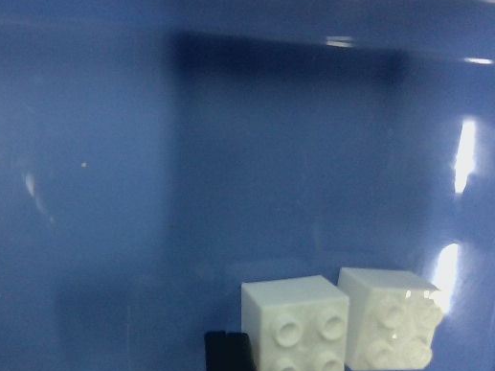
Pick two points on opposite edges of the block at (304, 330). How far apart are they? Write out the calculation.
True span ≈ 3.6 cm
Opposite edges: (242, 330), (346, 330)
Span in pixels = 346 - 242 = 104 px
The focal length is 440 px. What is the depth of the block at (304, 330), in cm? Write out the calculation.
Distance from the camera = focal length * true span / span in pixels = 440 * 3.6 / 104 = 15.2 cm
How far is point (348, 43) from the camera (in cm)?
15.2
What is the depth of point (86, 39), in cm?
13.2
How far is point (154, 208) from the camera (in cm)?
14.9
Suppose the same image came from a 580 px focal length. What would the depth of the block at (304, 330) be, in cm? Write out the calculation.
Distance from the camera = focal length * true span / span in pixels = 580 * 3.6 / 104 = 20.1 cm
